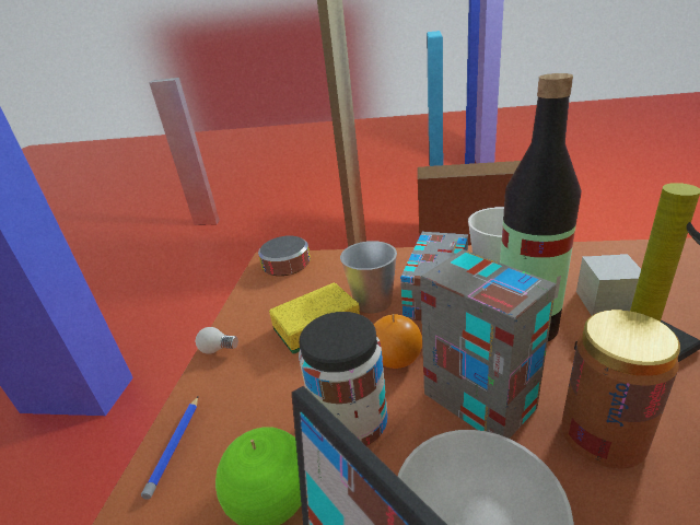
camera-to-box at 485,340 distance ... 39.0cm.
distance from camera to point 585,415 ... 38.9cm.
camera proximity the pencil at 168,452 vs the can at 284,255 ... The pencil.
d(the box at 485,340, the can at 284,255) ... 41.9cm.
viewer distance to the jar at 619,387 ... 35.3cm.
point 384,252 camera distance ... 64.5cm.
